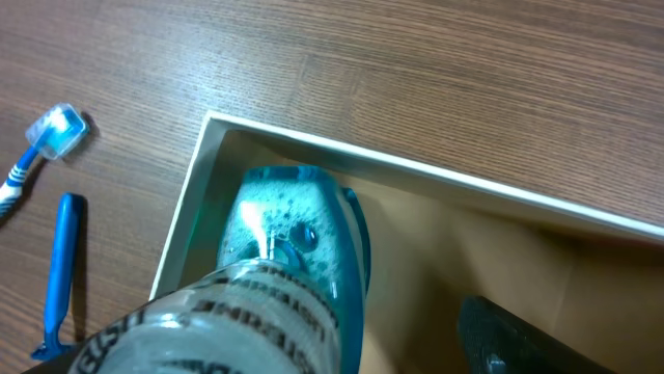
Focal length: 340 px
Which horizontal direction in the frame should the gripper slide to line up with the toothbrush at (58, 130)?

left

hey, in this photo is the box at (475, 237) on the left or right side of the toothbrush at (58, 130)?

right

Which direction on screen, down or up, brings the toothbrush at (58, 130) to the box at (475, 237)?

down

